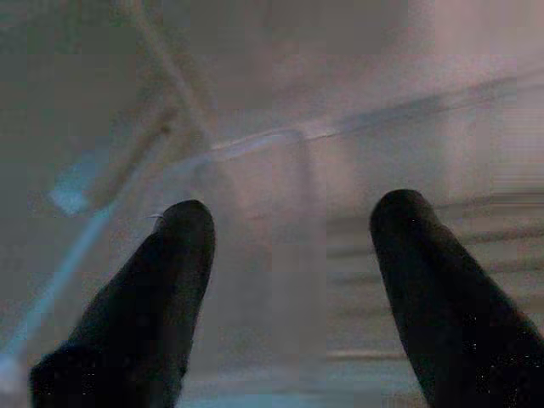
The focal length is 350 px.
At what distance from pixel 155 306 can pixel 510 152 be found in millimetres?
314

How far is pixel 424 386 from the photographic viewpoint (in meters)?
0.07

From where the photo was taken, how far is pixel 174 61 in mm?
268

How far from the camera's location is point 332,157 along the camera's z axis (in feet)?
1.01

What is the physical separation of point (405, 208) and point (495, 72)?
0.21 metres

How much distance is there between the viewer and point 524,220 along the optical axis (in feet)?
1.04

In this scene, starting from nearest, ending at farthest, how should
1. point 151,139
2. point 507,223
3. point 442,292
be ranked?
1. point 442,292
2. point 151,139
3. point 507,223

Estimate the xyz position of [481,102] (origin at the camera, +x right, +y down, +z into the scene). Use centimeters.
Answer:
(15.7, -7.2, 25.6)

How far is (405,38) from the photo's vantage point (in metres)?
0.23

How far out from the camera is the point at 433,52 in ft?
0.78

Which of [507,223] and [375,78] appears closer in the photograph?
[375,78]

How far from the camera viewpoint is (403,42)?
235 mm

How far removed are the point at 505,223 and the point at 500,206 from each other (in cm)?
1.6

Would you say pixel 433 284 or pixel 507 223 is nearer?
pixel 433 284

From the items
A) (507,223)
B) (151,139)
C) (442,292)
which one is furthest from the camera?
(507,223)

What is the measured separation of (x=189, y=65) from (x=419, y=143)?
19.8 centimetres

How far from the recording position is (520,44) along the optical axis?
0.23m

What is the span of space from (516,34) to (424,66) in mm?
55

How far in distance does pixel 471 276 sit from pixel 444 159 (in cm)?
25.9

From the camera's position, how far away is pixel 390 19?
227mm

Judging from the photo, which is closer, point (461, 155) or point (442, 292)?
point (442, 292)

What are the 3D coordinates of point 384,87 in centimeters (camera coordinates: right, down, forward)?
(8.6, -8.4, 26.0)

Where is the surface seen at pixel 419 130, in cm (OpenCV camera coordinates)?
(12.0, -5.6, 27.9)
